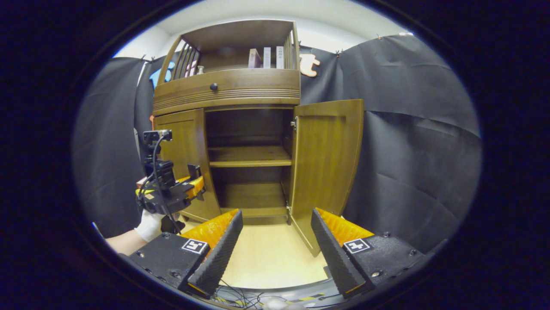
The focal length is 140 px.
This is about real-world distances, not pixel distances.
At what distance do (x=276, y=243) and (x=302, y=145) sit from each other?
47.1 centimetres

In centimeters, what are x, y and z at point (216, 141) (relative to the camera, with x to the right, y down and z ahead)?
(-37.6, -12.2, 79.0)

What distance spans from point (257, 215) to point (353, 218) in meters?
0.880

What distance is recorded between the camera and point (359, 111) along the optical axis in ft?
0.593

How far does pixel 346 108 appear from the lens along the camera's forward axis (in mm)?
210

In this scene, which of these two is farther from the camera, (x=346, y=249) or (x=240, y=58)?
(x=240, y=58)

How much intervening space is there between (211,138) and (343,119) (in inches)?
30.39

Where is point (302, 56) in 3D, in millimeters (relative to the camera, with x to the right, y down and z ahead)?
(224, -997, 844)

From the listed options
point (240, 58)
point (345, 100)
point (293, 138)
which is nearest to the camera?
point (345, 100)

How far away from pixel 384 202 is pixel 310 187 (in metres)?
0.700

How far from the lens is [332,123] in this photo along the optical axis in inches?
10.12

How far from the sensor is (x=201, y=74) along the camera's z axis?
34.5 cm

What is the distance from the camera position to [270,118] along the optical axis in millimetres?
803

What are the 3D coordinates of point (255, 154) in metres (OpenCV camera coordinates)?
(-0.096, -0.022, 0.607)

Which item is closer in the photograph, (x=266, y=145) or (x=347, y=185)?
(x=347, y=185)

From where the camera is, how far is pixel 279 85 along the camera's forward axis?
395 mm

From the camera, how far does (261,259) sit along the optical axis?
387 mm

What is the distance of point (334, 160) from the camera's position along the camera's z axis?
26.3 cm

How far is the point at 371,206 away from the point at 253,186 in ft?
2.828

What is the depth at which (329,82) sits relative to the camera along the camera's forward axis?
95.4 cm

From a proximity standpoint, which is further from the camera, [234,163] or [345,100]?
[234,163]

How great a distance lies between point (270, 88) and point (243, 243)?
0.695 meters

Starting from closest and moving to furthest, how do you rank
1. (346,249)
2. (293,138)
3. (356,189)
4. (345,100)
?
(346,249) < (345,100) < (293,138) < (356,189)
